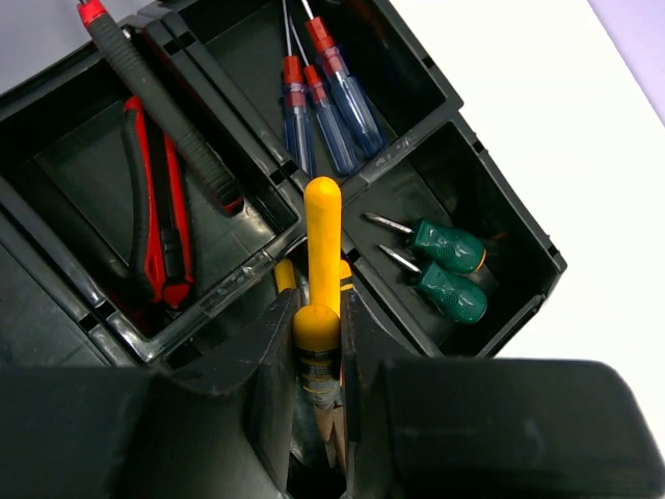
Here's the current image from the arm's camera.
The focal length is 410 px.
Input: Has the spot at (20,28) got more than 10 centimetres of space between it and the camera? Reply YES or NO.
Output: YES
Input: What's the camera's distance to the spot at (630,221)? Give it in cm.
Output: Around 38.9 centimetres.
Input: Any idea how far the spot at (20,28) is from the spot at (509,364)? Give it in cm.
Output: Looks like 35.8 centimetres.
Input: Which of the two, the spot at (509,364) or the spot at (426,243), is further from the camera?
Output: The spot at (426,243) is farther.
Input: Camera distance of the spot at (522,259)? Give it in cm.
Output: It's about 29.8 centimetres away.
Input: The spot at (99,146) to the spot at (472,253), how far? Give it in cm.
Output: Approximately 27.5 centimetres.
